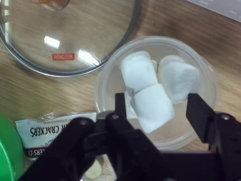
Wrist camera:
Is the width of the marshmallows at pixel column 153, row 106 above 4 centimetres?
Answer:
No.
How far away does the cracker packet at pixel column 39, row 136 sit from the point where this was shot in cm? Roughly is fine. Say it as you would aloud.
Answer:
Twenty-four centimetres.
